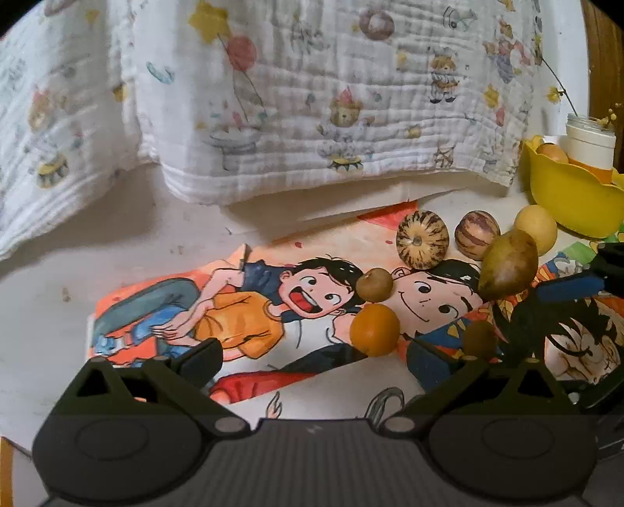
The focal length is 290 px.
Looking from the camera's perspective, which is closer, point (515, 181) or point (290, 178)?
point (290, 178)

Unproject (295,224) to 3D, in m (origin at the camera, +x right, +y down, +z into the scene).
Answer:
(-0.020, -0.045, 0.279)

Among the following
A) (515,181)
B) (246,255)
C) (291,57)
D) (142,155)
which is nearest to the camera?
(291,57)

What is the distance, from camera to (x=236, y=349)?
20.1 centimetres

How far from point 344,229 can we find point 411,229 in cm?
8.1

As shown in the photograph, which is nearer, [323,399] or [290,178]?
[323,399]

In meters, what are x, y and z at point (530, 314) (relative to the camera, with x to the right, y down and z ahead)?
(0.182, 0.037, 0.192)

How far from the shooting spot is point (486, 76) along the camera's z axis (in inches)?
8.94

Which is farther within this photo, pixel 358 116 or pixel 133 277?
pixel 133 277

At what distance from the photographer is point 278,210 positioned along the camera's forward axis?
0.243 metres

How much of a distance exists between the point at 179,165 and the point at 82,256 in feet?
0.536

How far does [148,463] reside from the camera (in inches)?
1.60

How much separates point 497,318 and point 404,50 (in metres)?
0.248

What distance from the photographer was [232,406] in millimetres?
163

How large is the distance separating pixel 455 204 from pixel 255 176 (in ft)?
0.913

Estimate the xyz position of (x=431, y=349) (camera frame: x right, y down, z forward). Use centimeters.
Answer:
(5.1, 3.5, 11.7)

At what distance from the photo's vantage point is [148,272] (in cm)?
25.3

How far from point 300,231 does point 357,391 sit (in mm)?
173

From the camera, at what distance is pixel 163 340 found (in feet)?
0.660

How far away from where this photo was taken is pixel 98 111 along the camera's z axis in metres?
0.143

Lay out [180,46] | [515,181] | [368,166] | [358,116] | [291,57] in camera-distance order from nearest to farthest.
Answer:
1. [180,46]
2. [291,57]
3. [358,116]
4. [368,166]
5. [515,181]

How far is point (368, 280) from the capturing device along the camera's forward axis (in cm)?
22.3

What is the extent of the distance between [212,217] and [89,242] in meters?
0.129
